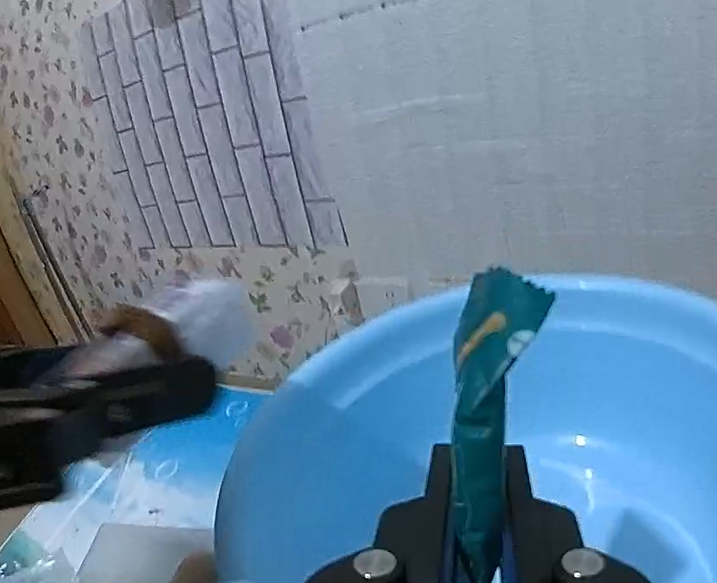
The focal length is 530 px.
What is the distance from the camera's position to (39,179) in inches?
55.70

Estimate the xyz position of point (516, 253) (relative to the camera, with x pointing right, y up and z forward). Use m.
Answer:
(0.250, 0.063, 0.815)

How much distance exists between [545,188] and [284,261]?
1.802 ft

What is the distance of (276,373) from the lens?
4.251ft

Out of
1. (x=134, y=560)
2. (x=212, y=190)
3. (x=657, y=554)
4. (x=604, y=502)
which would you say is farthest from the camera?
(x=212, y=190)

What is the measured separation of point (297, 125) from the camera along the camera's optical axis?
89.4cm

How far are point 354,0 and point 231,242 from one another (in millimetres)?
579

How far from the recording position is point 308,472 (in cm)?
24.0

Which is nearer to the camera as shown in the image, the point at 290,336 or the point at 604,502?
the point at 604,502

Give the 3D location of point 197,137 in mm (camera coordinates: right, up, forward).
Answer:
(-338, 310, 1020)

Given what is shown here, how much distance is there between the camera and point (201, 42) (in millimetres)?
897

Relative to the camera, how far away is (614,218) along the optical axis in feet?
2.32

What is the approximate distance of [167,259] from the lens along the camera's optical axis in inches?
50.12

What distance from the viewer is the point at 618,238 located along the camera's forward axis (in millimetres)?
717

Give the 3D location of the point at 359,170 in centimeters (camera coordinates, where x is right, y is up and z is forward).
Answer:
(-0.3, 20.2, 88.0)

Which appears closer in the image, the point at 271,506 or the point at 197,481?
the point at 271,506

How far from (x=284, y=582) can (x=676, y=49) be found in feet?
2.32

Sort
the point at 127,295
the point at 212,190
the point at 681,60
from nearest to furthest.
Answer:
the point at 681,60 < the point at 212,190 < the point at 127,295

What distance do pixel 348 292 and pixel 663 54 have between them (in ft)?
2.25

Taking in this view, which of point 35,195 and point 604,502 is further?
point 35,195

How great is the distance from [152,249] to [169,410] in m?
1.24

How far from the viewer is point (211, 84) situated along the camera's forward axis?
936mm

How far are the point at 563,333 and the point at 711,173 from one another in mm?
515
